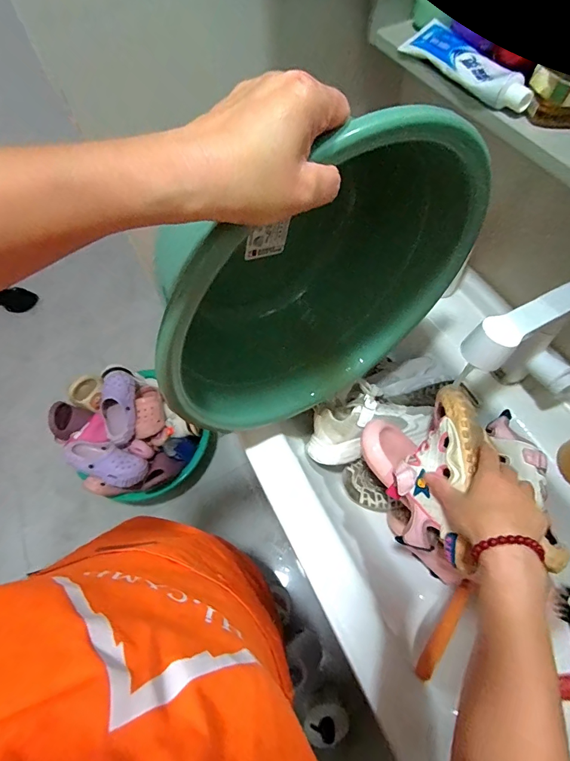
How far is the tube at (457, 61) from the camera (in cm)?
44.6
